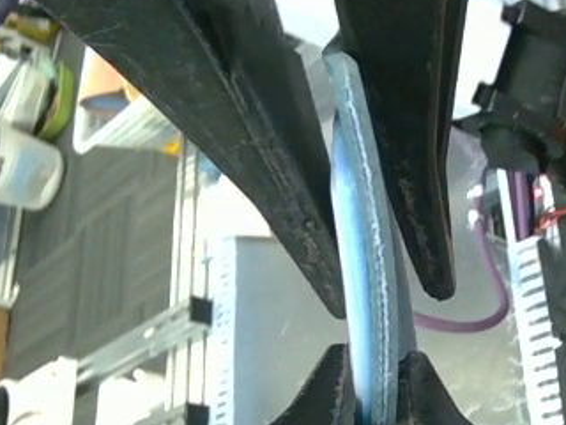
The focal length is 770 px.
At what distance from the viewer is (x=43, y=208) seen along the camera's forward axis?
12.563ft

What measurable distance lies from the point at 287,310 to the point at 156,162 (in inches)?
91.47

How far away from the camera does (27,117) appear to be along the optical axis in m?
3.858

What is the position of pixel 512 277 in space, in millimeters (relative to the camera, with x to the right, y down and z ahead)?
(166, 47, 536)

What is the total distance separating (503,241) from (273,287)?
0.908 feet

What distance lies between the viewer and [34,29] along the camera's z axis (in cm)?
440.3

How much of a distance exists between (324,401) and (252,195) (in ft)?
0.153

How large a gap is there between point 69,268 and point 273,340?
275.7 cm

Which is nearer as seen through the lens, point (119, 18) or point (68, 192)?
point (119, 18)

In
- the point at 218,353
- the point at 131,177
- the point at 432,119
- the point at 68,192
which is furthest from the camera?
the point at 68,192

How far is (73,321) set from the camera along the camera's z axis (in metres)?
3.154

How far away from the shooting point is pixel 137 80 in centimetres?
12.2

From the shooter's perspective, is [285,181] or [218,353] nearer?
[285,181]

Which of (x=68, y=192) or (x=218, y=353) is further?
(x=68, y=192)

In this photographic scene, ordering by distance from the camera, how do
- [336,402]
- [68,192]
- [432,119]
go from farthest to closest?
[68,192], [432,119], [336,402]

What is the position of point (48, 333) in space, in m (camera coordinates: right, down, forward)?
(-0.960, 0.511, 3.316)

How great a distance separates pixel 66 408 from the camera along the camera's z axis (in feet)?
3.101

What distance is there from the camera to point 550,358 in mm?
488

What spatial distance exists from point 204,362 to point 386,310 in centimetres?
71.9

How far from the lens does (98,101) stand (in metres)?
1.014

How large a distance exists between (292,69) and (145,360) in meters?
0.795

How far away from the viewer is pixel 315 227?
143mm

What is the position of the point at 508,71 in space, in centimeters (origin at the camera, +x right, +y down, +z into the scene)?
(12.4, -7.7, 41.3)
